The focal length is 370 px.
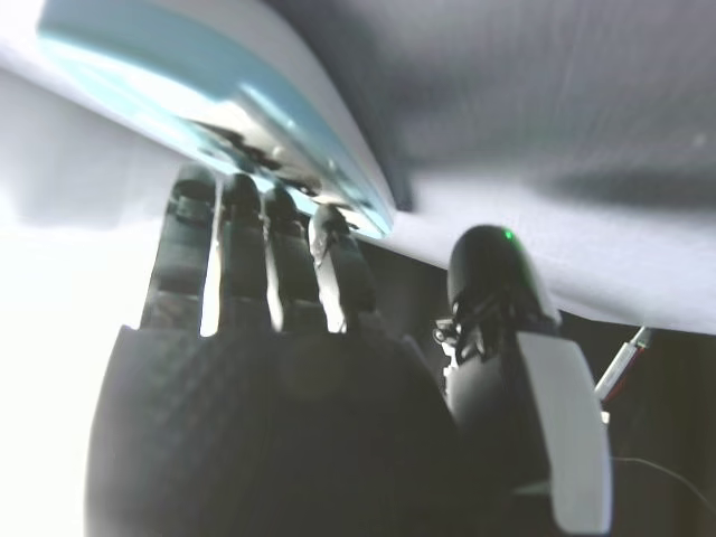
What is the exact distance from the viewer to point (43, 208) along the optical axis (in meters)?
0.382

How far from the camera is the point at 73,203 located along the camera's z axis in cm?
40.2
